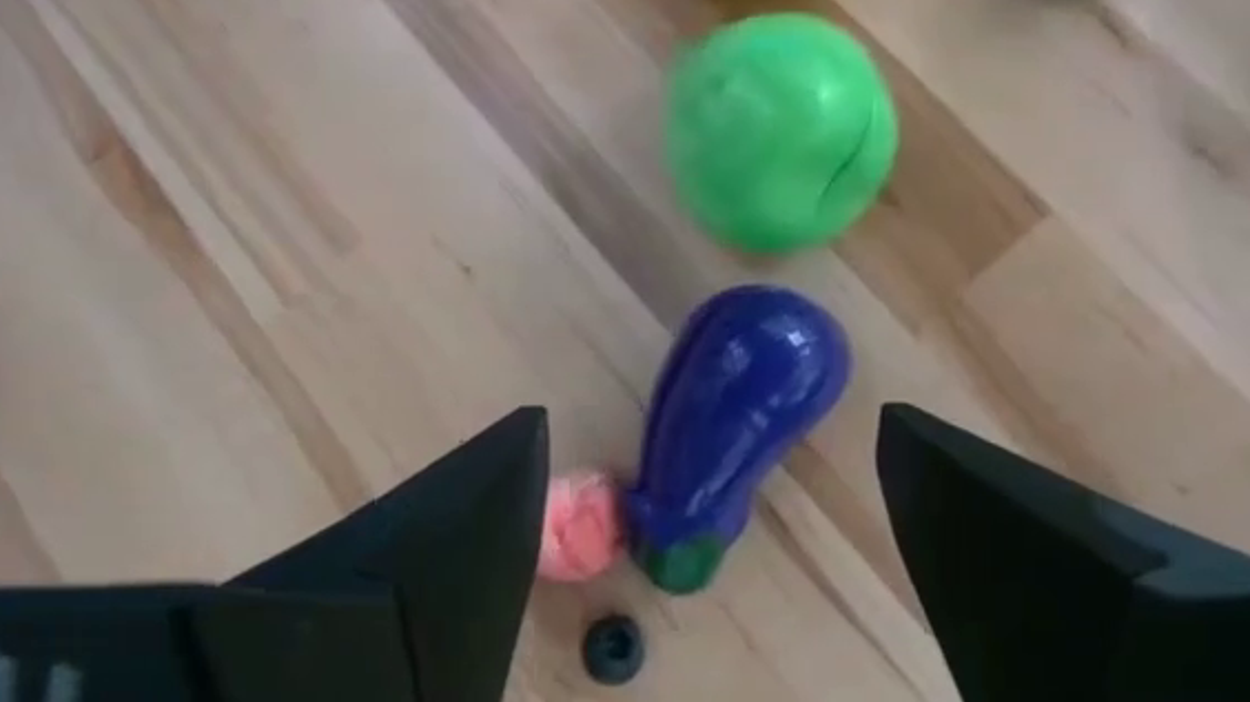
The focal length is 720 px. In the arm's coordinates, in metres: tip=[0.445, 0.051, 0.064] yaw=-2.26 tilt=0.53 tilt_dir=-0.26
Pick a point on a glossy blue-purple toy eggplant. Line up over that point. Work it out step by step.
Glossy blue-purple toy eggplant: pixel (752, 384)
Spot straight below the gripper: (752, 427)
Offset right in the picture ≈ 0.001 m
Offset up in the picture ≈ 0.008 m
Picture right, in the arm's axes = (cos(yaw), sin(yaw)) = (cos(-2.26), sin(-2.26)) = (-0.636, -0.772)
Picture up, in the arm's axes = (-sin(yaw), cos(yaw)) = (0.772, -0.636)
Move = offset right · picture right + offset up · picture up = 0.001 · (-0.636, -0.772) + 0.008 · (0.772, -0.636) = (0.006, -0.006) m
New position = tip + move = (0.445, 0.051) + (0.006, -0.006) = (0.451, 0.045) m
Length of the move = √(0.006² + (-0.006)²) = 0.008 m
Lined up before the move (within 0.02 m)? 0.008 < 0.02, so yes
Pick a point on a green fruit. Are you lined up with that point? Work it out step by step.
Green fruit: pixel (781, 120)
Spot straight below the gripper: (752, 427)
Offset right in the picture ≈ 0.009 m
Offset up in the picture ≈ 0.059 m
Picture right, in the arm's axes = (cos(yaw), sin(yaw)) = (cos(-2.26), sin(-2.26)) = (-0.636, -0.772)
Picture up, in the arm's axes = (-sin(yaw), cos(yaw)) = (0.772, -0.636)
Move = offset right · picture right + offset up · picture up = 0.009 · (-0.636, -0.772) + 0.059 · (0.772, -0.636) = (0.040, -0.044) m
New position = tip + move = (0.445, 0.051) + (0.040, -0.044) = (0.485, 0.007) m
Length of the move = √(0.040² + (-0.044)²) = 0.059 m
Lined up (within 0.02 m)? 0.059 ≥ 0.02, so no
